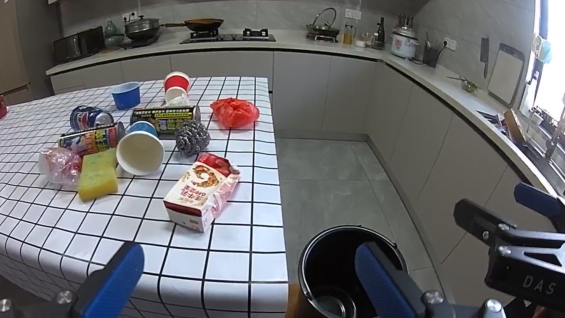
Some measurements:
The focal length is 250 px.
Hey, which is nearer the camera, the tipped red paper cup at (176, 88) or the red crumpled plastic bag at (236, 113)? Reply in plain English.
That would be the red crumpled plastic bag.
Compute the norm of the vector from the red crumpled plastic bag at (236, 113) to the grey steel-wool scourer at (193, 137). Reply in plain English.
roughly 112 mm
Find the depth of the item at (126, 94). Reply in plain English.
Roughly 565 mm from the viewpoint.
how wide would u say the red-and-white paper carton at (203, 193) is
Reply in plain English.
65 mm or so.
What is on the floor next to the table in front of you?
A black bin is on the floor next to the table.
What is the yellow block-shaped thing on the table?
It is a sponge.
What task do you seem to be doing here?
Clearing rubbish off a table.
